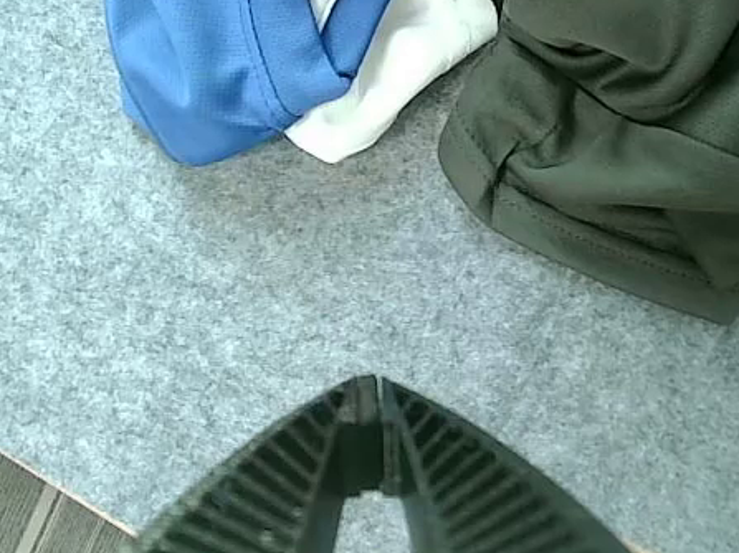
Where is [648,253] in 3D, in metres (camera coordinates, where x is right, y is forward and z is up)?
(0.088, 0.230, 0.007)

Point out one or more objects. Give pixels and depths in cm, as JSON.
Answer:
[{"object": "crumpled olive shirt", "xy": [673, 88], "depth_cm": 20.3}, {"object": "white garment", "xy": [399, 61], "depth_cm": 23.4}, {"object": "blue shirt", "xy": [227, 20], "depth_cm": 22.4}]

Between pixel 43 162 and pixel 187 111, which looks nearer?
pixel 187 111

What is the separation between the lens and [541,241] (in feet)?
0.792

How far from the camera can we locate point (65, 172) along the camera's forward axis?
29.2cm

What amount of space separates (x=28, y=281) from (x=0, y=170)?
0.145ft

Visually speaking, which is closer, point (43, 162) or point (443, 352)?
point (443, 352)

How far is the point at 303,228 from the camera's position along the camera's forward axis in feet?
0.882

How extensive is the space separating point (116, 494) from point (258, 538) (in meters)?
0.224

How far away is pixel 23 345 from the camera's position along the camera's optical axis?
0.984ft

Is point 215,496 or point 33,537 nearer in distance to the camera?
point 215,496

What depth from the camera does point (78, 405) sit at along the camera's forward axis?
0.295m

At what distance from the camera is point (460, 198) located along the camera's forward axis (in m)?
0.253

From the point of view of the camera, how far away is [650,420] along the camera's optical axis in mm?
239

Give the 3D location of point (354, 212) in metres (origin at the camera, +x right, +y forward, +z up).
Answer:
(-0.005, 0.264, 0.023)

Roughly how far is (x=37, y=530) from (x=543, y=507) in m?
1.205

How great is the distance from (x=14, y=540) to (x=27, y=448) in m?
0.978

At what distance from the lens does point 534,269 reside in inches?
9.76
